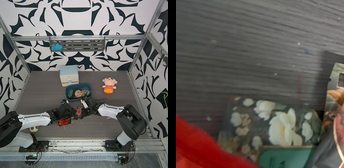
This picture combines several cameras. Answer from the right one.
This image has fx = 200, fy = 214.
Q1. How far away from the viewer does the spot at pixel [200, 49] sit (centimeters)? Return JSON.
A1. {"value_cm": 10.7}

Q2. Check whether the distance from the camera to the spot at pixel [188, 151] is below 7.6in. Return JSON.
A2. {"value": true}

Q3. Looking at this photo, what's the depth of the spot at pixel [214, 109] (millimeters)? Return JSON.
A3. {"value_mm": 109}

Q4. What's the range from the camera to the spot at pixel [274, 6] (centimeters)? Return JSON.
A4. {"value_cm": 11.1}

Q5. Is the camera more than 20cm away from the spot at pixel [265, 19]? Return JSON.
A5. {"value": false}

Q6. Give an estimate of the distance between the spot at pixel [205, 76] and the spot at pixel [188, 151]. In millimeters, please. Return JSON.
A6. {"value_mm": 36}

